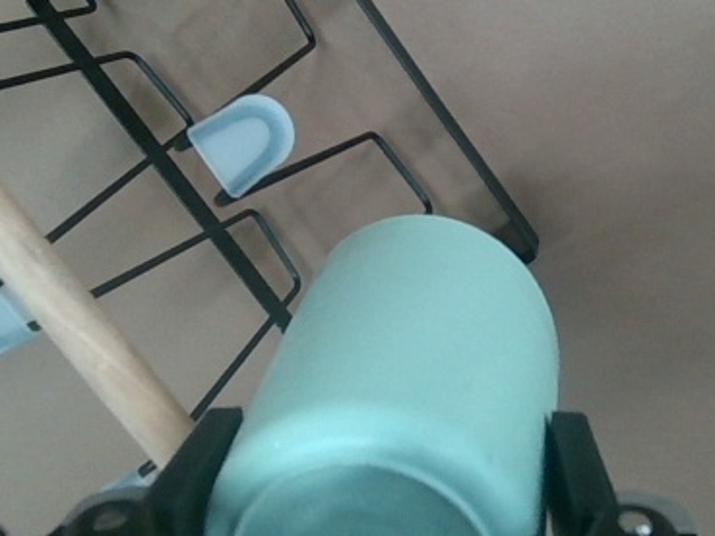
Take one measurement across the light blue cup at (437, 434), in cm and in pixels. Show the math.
True span ~ 5.5 cm
Opposite edges: (247, 417), (544, 444)
Apparent span = sqrt((544 - 247)**2 + (444 - 417)**2) = 298 px
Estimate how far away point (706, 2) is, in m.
0.298
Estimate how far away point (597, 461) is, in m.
0.132
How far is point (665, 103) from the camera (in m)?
0.313
